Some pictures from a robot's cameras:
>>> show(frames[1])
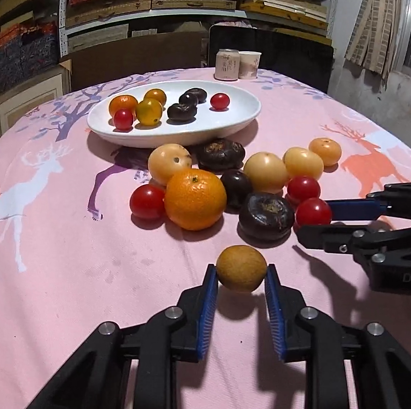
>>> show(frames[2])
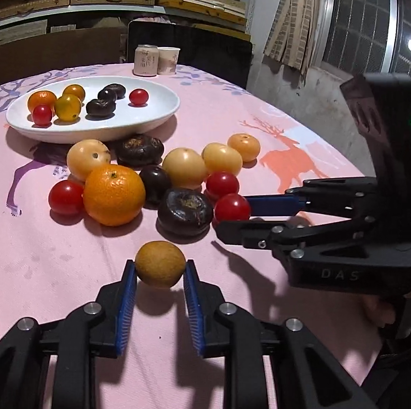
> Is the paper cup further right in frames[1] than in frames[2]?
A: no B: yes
B: yes
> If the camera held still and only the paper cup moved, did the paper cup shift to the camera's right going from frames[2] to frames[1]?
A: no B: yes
B: yes
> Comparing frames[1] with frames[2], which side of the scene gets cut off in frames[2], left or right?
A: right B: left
B: left
